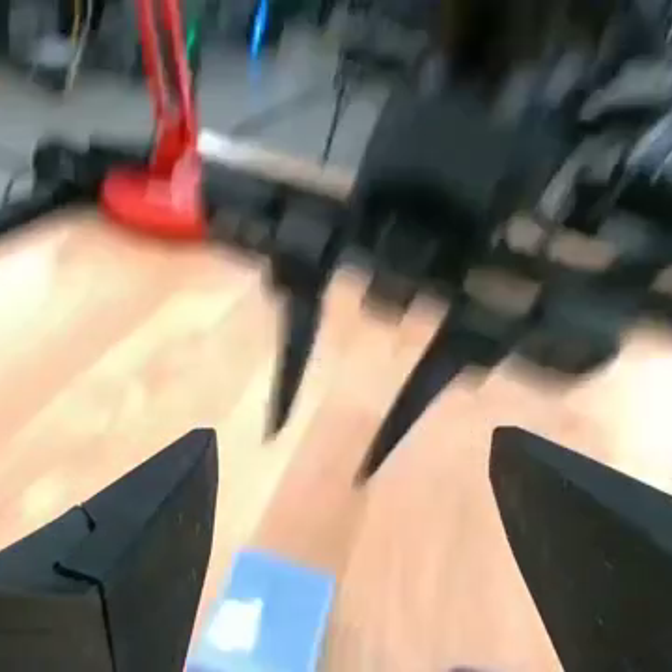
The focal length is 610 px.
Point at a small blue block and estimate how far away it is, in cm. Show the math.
Pixel: (267, 622)
Edges: (214, 607), (321, 639)
Size in pixels = √((321 − 214)² + (639 − 607)²) = 112 px
Actual size ≈ 4.3 cm
Distance from the camera = focal length × actual size / size in pixels = 610 × 4.3 / 112 = 23.4 cm
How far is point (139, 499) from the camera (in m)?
0.076
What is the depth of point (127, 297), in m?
0.456
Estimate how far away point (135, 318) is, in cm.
43.6
